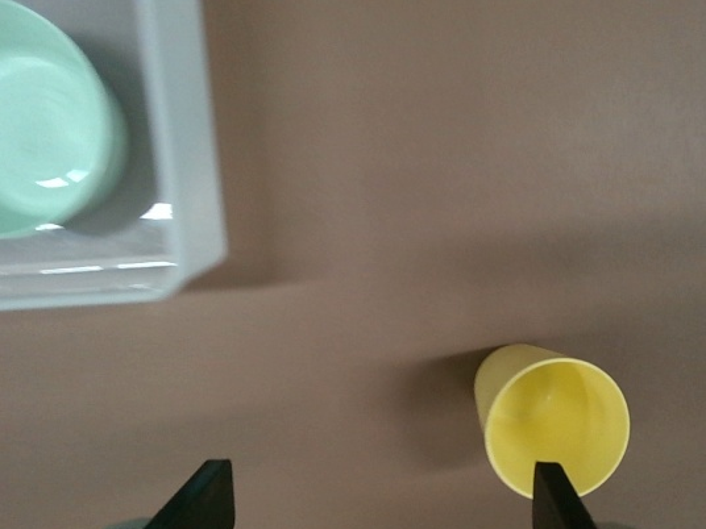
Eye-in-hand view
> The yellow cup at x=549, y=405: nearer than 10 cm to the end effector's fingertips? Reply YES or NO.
NO
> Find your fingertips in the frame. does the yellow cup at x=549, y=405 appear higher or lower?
higher
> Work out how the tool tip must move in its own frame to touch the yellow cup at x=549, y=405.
right 10.0 cm, down 2.5 cm, forward 17.6 cm
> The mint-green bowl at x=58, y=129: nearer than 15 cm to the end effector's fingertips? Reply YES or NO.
NO
